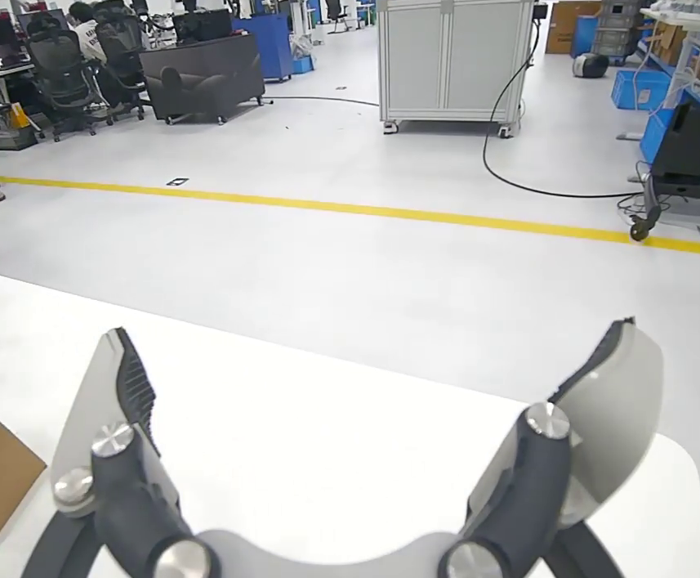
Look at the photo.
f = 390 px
How far off is the spot at pixel column 224, row 293 from whoever took this picture?
Answer: 1.54 metres
What's the 3D distance the spot at pixel column 224, row 293 to the spot at pixel column 328, row 105?
Answer: 2.79 metres
Which is closer: the spot at pixel column 339, row 146, the spot at pixel column 287, row 320?
Answer: the spot at pixel column 287, row 320
the depth at the spot at pixel column 336, row 416?
Answer: 0.37 metres
is the spot at pixel column 644, row 476 further away than 0.1 metres from cam
Answer: yes
Checking: how far is the spot at pixel column 328, row 105 from my camera right now?
Answer: 3.70 metres
